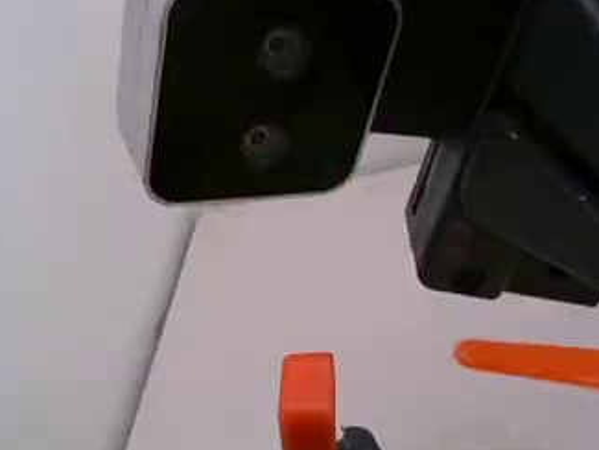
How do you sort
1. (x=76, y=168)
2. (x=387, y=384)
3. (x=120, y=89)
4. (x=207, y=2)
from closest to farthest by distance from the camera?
(x=207, y=2), (x=120, y=89), (x=387, y=384), (x=76, y=168)

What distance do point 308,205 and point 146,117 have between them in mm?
865

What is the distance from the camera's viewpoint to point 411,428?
613mm

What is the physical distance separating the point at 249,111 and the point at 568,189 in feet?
0.174

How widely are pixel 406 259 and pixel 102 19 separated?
47.3 cm

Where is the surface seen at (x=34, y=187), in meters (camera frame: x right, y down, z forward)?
(-0.246, -0.035, 0.677)

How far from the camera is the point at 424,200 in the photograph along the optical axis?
0.157 m

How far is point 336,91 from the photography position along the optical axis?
0.126m

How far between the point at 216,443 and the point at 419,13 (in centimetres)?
59.0

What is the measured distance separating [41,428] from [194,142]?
0.554m

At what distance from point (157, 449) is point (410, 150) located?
1.684ft

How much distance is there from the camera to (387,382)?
665mm

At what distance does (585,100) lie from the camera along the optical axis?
0.105 m

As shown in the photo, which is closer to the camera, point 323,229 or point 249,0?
point 249,0

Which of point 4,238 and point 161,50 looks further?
point 4,238

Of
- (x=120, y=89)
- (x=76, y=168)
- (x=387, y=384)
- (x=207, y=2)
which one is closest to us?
(x=207, y=2)

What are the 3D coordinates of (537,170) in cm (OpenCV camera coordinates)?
(3.9, -0.9, 11.5)

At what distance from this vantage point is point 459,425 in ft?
1.972

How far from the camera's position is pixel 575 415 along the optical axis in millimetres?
572

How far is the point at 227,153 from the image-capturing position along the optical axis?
0.411 feet

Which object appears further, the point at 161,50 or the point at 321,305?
the point at 321,305

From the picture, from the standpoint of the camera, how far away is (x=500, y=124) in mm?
123

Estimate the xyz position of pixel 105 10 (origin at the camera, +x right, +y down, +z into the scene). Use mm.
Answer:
(-238, -265, 890)
